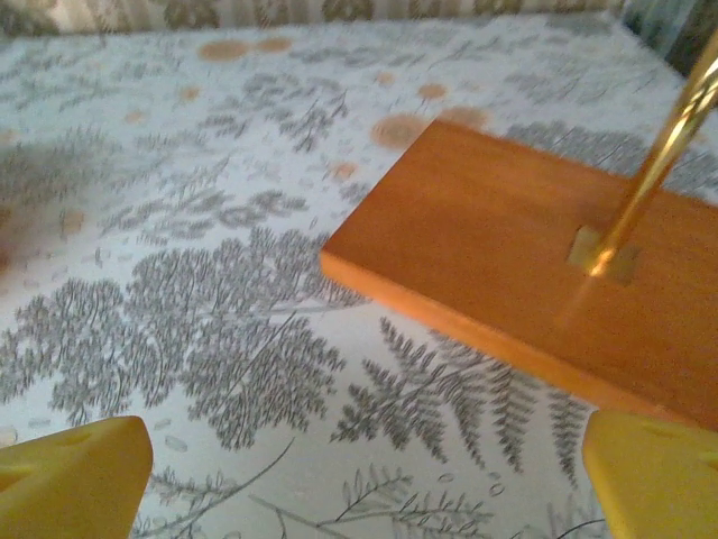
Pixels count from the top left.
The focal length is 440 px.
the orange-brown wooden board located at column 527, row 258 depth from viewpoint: 0.186 m.
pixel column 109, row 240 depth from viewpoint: 0.218 m.
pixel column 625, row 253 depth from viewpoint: 0.189 m.
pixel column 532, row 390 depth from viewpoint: 0.167 m.
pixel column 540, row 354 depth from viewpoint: 0.159 m.
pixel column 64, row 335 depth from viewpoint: 0.184 m.
